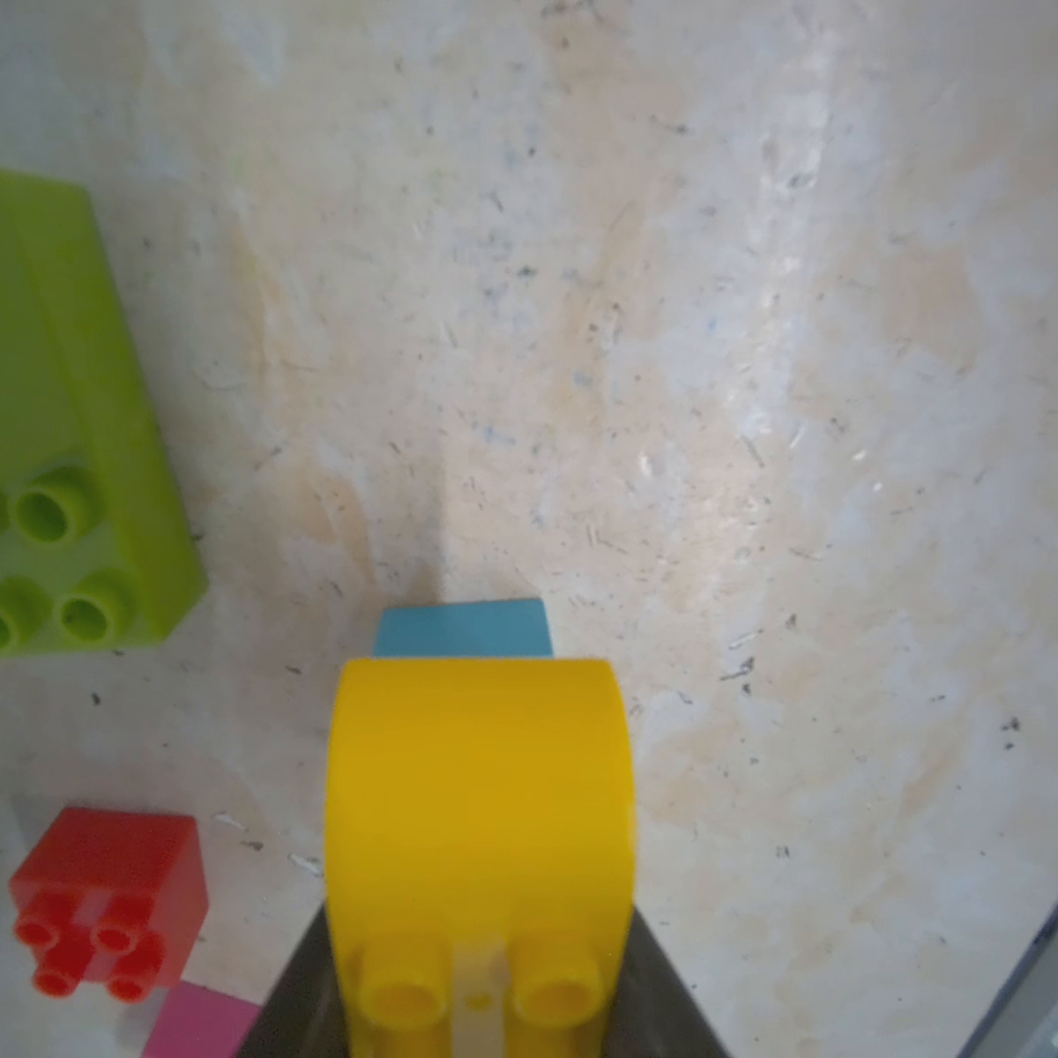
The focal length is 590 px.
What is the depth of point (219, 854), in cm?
14.3
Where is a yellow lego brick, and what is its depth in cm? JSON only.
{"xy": [478, 839], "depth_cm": 6.3}
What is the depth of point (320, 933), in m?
0.078
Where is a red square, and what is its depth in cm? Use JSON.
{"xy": [108, 887], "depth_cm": 12.3}
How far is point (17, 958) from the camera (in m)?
0.159
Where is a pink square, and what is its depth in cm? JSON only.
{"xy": [196, 1004], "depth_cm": 16.1}
